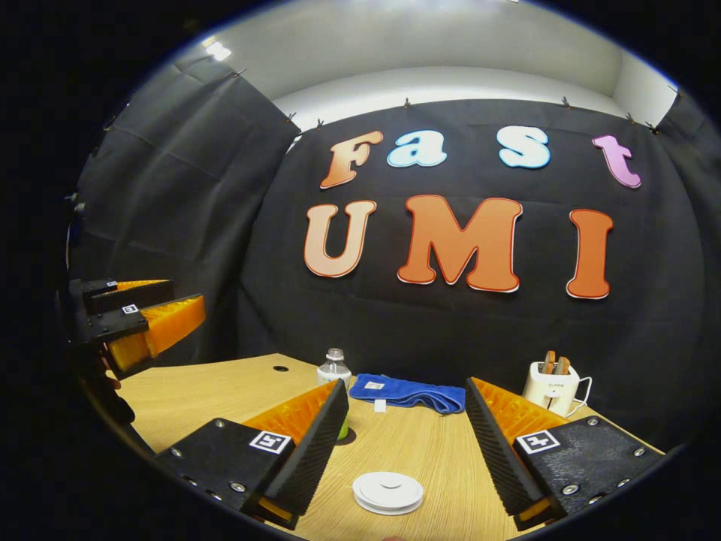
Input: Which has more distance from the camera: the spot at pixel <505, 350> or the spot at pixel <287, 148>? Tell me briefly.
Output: That's the spot at pixel <287, 148>.
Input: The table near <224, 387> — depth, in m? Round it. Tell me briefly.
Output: The table near <224, 387> sits about 0.53 m away.
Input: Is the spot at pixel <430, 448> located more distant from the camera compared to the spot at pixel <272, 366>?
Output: No.
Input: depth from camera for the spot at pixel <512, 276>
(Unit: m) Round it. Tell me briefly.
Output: Approximately 0.56 m.
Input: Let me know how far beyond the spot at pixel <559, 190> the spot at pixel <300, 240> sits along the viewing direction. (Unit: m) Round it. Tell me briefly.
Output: by 0.45 m
